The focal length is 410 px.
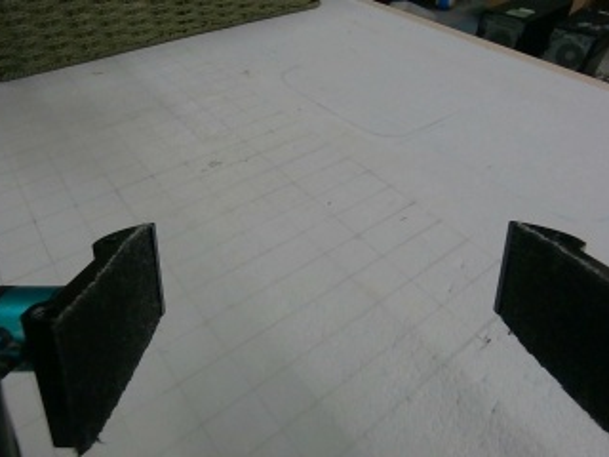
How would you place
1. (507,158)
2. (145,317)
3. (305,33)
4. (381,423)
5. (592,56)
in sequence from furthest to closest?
(592,56), (305,33), (507,158), (381,423), (145,317)

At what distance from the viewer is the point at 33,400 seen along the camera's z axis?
0.158 m

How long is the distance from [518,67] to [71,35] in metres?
0.419

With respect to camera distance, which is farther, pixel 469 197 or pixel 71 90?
pixel 71 90

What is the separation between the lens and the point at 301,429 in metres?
0.157

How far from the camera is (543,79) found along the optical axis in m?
0.387

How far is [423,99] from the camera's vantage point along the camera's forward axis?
0.350m

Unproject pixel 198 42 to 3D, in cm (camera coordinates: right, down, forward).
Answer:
(-11.1, -19.4, 42.6)

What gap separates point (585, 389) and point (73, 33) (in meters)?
0.436

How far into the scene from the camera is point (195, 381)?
16.8 cm

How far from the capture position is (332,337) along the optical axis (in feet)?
0.614

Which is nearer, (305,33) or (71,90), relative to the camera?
(71,90)

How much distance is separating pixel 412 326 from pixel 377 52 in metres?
0.324

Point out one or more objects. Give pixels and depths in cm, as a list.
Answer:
- basket [101, 29]: 37.4 cm

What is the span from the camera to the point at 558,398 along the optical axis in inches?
6.80

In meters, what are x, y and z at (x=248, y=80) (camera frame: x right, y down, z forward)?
(-0.050, -0.132, 0.368)

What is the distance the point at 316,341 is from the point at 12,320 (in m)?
0.135

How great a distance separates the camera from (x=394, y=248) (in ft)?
0.748
